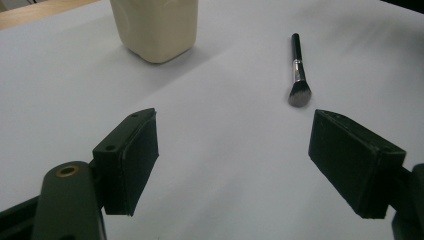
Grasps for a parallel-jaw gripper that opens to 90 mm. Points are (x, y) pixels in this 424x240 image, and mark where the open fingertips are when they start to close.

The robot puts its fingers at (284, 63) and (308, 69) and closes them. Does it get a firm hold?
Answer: Yes

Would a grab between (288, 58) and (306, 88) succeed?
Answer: No

